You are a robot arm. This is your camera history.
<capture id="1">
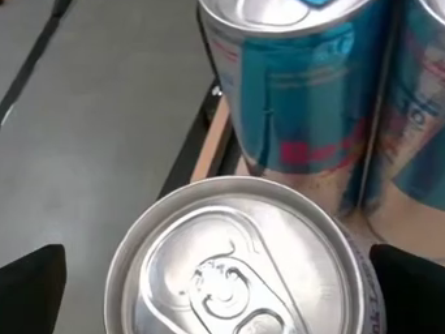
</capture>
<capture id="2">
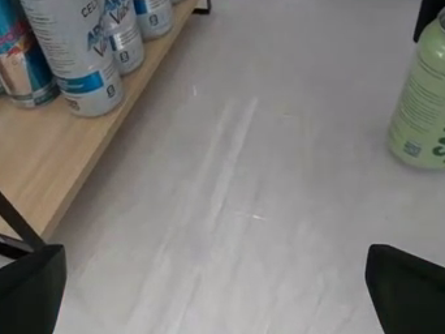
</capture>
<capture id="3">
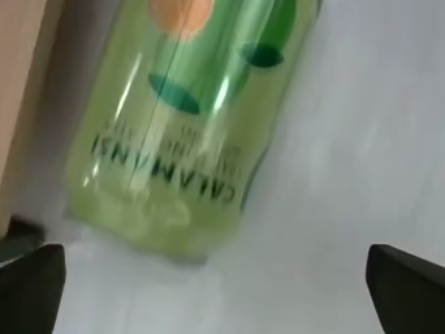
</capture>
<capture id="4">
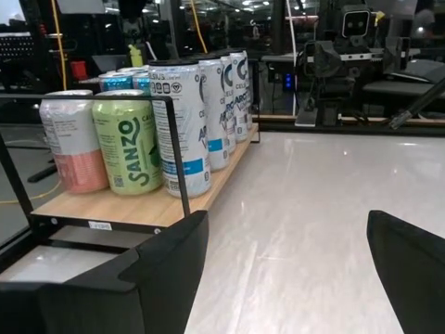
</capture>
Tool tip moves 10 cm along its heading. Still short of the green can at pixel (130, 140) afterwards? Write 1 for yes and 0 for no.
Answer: 1
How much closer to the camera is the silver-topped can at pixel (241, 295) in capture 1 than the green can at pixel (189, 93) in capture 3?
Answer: 3.5 cm
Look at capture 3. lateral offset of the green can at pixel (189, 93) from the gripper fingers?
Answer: left: 0.6 cm
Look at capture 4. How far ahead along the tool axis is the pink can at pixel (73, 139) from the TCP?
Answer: 23.8 cm
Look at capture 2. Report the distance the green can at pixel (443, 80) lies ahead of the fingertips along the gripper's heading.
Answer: 19.8 cm
